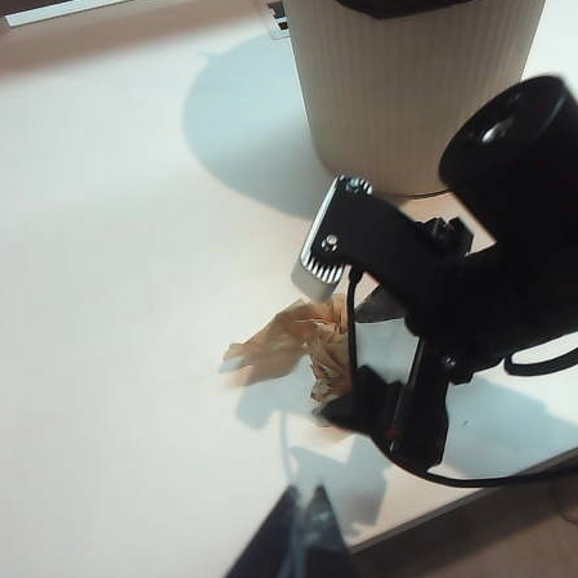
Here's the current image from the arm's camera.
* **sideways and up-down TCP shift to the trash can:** 1.3 in right, 0.8 in up.
